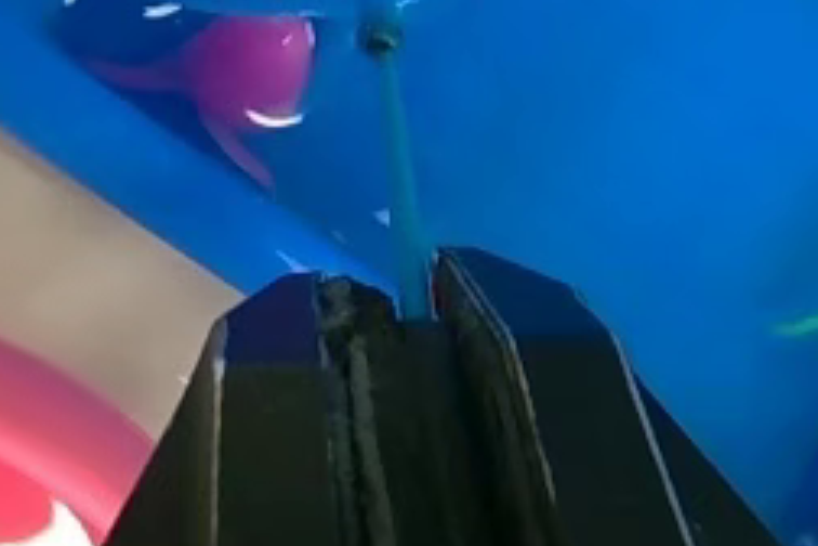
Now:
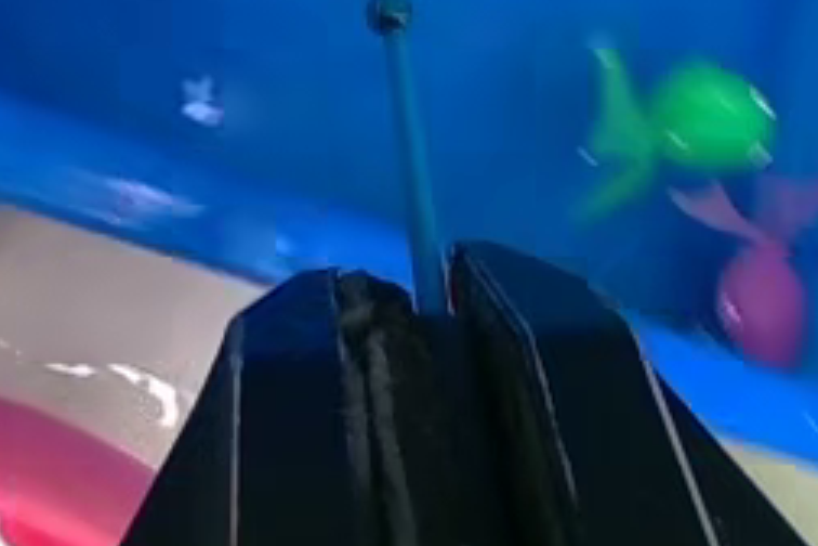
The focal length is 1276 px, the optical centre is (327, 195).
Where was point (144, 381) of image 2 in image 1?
hidden
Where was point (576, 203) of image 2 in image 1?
[723, 370]
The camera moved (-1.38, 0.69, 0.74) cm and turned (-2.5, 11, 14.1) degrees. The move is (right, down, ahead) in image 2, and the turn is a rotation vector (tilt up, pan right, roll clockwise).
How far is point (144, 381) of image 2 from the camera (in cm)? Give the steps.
Same point in image 1: hidden, so can't triangulate
Depth ~ 20.5 cm
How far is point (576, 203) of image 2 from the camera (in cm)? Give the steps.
Same point in image 1: (723, 370)
Lens distortion: small
Without the rotation = (723, 370) rotated by (2.5, -11, -14.1) degrees = (490, 240)
Shift in x = 490 - 576 = -86 px
Pixels from centre = 490 - 327 = 163 px
Depth = (focal length * move right - pixels from centre * move ahead) / shift = (1276 * (-1.38) - 163 * 0.74) / (-86) = (-1760.88 - 120.62) / (-86) = -1881.5 / (-86) = 21.9 cm
